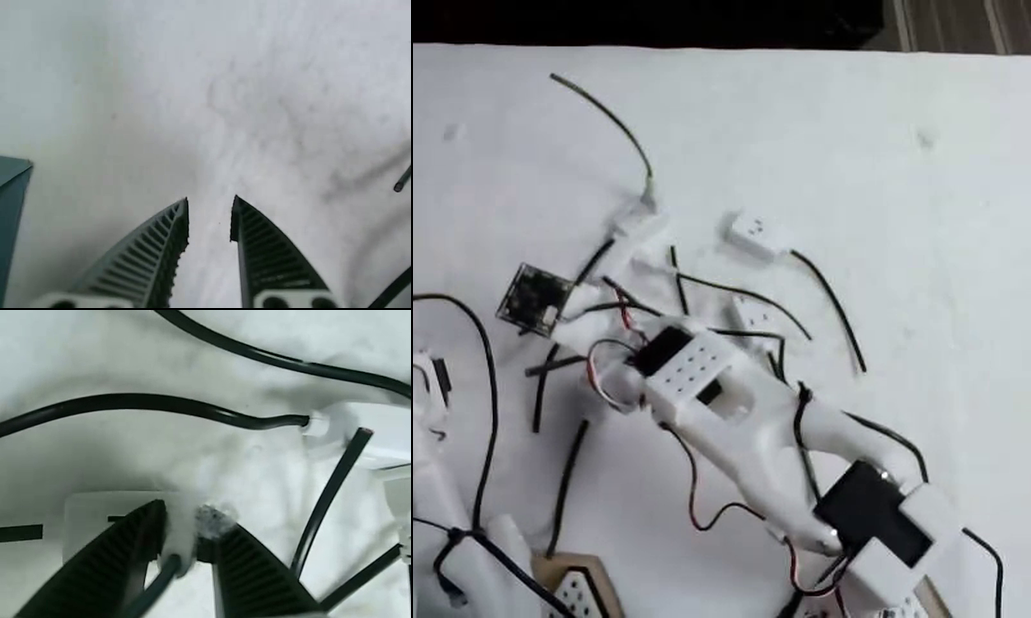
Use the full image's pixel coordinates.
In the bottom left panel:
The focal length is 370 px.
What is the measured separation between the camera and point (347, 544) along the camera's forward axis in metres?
0.174

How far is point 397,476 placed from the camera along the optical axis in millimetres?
157

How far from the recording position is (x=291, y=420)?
153 mm

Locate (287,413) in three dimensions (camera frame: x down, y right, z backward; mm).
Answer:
(-22, 36, -168)

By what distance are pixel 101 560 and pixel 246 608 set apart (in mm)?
41

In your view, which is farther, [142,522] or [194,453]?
[194,453]

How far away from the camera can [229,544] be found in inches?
4.48

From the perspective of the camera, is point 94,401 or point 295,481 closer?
point 94,401

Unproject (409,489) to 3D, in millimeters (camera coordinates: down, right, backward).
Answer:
(10, 81, -153)

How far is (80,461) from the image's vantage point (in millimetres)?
146

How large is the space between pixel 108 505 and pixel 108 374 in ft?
0.173

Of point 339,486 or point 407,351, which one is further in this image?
point 407,351

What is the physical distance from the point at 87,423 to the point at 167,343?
47 millimetres

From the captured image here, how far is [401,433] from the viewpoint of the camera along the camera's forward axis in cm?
14.6

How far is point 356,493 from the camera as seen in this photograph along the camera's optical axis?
0.573ft

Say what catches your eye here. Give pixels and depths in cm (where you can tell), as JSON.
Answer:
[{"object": "white rectangular plastic block", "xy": [97, 513], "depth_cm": 13.7}, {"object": "curved black cord", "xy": [132, 401]}]

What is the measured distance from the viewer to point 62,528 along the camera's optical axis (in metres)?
0.144

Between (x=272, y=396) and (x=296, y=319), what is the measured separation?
0.126 ft
